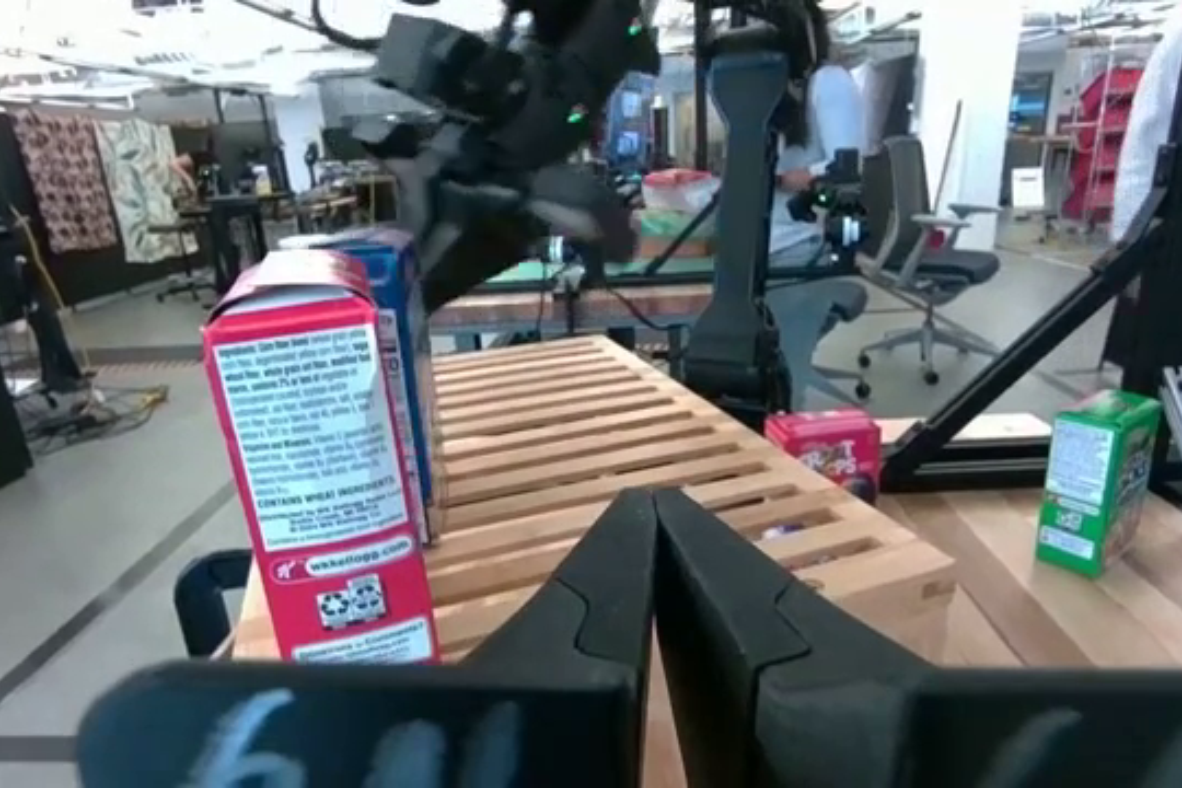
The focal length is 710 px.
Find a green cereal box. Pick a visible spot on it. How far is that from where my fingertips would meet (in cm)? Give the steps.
Where the fingertips would meet: at (659, 524), depth ~ 11.0 cm
Green cereal box: at (1106, 427), depth ~ 48.1 cm
Forward = object depth - fingertip depth = 48.1 - 11.0 = 37.1 cm
Right of the fingertips ~ 34.1 cm
Down from the fingertips ~ 0.0 cm
Straight-line distance = sqrt(forward**2 + right**2 + down**2) = sqrt(37.1**2 + 34.1**2 + 0.0**2) = 50.4 cm
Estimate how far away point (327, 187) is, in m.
4.876
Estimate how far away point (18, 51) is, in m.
4.422
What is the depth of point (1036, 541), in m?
0.538
